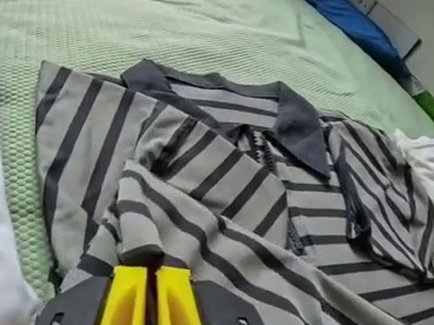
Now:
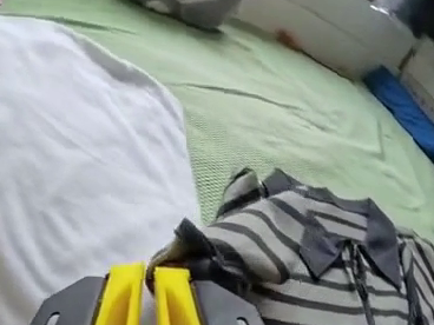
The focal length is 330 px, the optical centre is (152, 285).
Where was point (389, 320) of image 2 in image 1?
[319, 222]
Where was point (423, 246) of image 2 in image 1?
[357, 128]
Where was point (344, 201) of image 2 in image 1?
[244, 87]
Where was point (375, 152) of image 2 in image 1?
[292, 39]
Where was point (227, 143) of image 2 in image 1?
[75, 45]
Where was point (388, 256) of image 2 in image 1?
[309, 142]
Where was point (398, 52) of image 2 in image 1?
out of view
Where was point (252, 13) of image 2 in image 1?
out of view
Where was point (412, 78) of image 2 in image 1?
out of view
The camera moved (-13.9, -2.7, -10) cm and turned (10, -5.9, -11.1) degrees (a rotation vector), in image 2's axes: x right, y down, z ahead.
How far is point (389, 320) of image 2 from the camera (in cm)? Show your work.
In image 1: (319, 222)
Lens distortion: too large to triangulate
Depth ≈ 45.0 cm
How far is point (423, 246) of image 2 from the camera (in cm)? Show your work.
In image 1: (357, 128)
Lens distortion: too large to triangulate
Depth ≈ 55.1 cm
